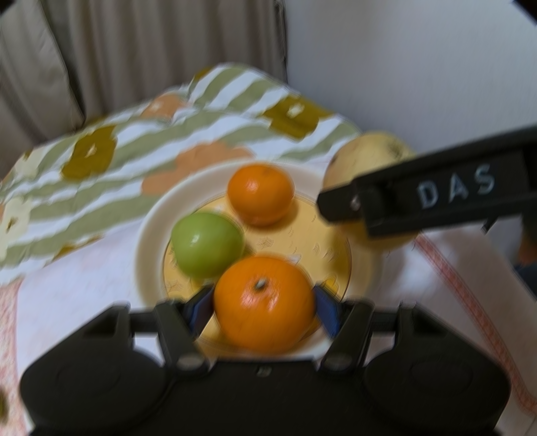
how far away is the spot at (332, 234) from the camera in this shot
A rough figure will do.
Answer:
22 cm.
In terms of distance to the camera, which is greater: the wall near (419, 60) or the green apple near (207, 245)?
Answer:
The wall.
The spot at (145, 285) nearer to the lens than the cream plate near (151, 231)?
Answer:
Yep.
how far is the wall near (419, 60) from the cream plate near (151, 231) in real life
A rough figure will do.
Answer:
79 cm.
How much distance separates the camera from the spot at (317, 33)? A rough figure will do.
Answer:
78 cm.
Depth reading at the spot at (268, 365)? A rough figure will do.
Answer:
6 cm.
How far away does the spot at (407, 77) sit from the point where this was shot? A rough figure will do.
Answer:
56 cm.
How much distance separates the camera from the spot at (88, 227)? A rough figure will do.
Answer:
49 cm.
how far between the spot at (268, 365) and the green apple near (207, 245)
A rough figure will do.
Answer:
11 cm.
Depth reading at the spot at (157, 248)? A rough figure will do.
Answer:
21 cm.
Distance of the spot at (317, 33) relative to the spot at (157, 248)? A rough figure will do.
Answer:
107 cm.
